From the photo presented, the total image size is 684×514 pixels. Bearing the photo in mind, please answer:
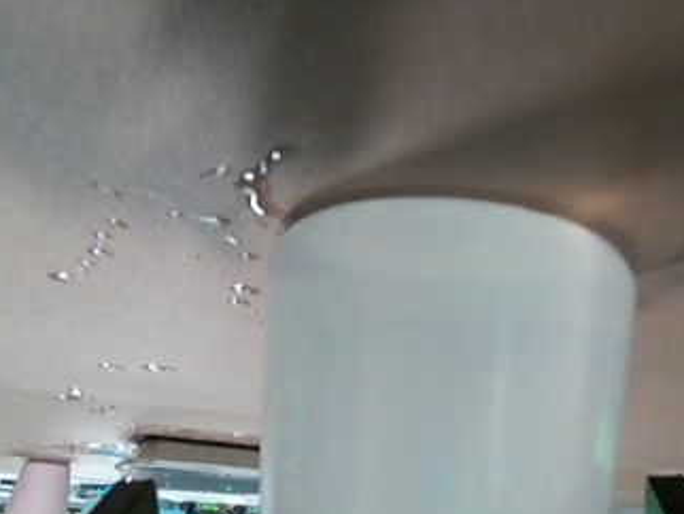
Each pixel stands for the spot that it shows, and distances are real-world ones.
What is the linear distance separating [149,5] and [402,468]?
76mm

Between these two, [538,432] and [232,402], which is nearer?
[538,432]

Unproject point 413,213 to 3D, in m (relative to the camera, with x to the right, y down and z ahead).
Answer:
(0.012, -0.007, 0.138)

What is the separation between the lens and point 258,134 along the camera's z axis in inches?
4.91

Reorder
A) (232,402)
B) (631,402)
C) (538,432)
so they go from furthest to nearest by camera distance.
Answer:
1. (232,402)
2. (631,402)
3. (538,432)

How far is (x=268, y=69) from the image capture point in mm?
105

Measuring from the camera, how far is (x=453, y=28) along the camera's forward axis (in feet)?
0.30

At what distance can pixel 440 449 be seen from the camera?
0.417ft

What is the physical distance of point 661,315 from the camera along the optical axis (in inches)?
7.57

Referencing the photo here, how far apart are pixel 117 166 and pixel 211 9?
0.06 metres

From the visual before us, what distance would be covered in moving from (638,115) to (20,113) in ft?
0.29

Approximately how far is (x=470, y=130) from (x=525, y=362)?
0.04 m

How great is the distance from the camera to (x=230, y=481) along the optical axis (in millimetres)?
638

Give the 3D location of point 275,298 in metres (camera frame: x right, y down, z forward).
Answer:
(-0.012, 0.008, 0.159)

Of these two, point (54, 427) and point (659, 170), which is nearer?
point (659, 170)

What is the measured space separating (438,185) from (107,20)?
58 mm

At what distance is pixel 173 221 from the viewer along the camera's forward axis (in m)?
0.17

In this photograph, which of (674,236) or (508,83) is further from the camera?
(674,236)

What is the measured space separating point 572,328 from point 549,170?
0.094 ft

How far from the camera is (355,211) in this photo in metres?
0.14

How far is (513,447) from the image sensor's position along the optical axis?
0.417 feet

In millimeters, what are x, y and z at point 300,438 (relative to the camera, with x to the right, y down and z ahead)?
(-6, 30, 142)

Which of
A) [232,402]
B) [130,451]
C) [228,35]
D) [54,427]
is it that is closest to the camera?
[228,35]
